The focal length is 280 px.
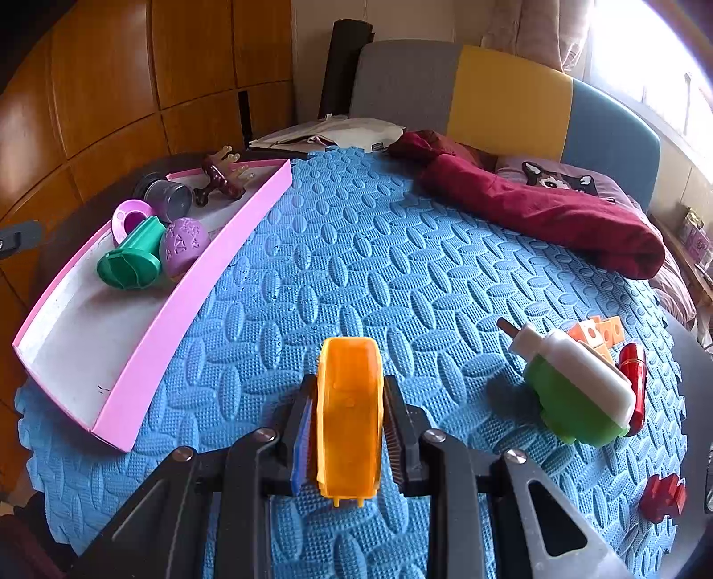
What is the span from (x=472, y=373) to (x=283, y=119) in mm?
1505

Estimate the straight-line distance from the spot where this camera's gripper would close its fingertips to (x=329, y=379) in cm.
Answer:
2.5

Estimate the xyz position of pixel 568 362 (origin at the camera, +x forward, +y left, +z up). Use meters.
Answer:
(0.092, -0.097, -0.023)

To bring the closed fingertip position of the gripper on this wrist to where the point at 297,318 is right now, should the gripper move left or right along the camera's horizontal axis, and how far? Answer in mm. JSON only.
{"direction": "left", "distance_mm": 33}

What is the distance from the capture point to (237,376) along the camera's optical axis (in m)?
0.13

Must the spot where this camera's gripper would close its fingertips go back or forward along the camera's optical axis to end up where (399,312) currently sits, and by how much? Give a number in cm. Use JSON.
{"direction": "forward", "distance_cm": 3.5}

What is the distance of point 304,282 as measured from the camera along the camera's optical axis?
18.1 centimetres

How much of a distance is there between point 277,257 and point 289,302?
0.160 feet

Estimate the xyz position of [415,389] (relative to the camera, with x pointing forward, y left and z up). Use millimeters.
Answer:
(132, -32, -40)

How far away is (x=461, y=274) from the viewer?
189 millimetres

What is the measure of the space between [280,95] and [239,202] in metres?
1.27

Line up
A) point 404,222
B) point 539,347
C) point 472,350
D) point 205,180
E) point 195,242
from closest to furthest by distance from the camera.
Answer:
point 539,347 → point 472,350 → point 195,242 → point 404,222 → point 205,180

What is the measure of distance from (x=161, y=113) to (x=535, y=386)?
1.21 m

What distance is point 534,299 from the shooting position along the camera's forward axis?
17.6cm

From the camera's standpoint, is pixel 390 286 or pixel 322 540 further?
pixel 390 286

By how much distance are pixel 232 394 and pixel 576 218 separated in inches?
12.99

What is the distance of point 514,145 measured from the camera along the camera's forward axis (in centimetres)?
61.6

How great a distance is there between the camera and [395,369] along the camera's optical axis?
0.14 m

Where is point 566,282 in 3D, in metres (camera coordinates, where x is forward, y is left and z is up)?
(0.193, -0.198, 0.026)

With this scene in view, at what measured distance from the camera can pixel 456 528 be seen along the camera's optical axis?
0.04 meters

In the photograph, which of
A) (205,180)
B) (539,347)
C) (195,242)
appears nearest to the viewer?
(539,347)

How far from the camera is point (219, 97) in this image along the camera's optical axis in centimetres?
78.7

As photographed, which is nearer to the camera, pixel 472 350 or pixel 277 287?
pixel 472 350

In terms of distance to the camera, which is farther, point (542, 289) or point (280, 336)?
point (542, 289)

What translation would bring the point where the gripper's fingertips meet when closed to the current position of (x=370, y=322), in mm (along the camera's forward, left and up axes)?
(30, -10, 30)

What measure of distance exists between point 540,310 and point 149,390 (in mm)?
259

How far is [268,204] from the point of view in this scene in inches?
9.40
